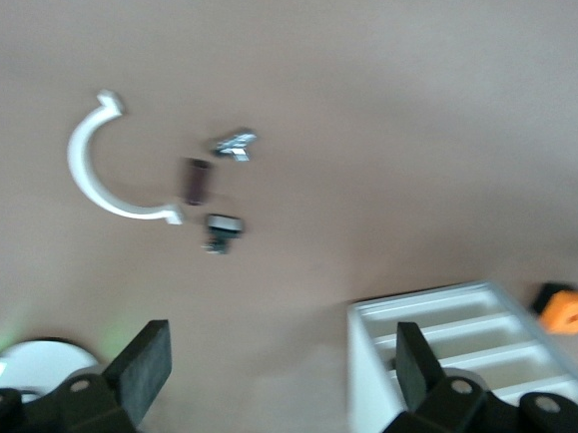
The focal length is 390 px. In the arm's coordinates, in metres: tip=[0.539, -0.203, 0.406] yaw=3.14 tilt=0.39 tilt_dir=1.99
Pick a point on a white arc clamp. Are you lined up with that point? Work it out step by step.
White arc clamp: pixel (110, 109)
Where the gripper would land: (249, 118)
Gap right in the image ≈ -0.173 m
Gap up in the image ≈ 0.026 m
Image right, in the arm's axes = (cos(yaw), sin(yaw)) = (cos(3.14), sin(3.14)) = (-1.000, 0.002)
Image up, in the arm's axes = (-sin(yaw), cos(yaw)) = (-0.002, -1.000)
Move = gap right × image right + gap up × image up = -0.173 × (-1.000, 0.002) + 0.026 × (-0.002, -1.000) = (0.173, -0.026) m
Target = tip + move = (0.539, -0.203) + (0.173, -0.026) = (0.712, -0.229) m
Distance to move = √(0.173² + (-0.026)²) = 0.175 m
Lined up (within 0.02 m)? 0.175 ≥ 0.02, so no
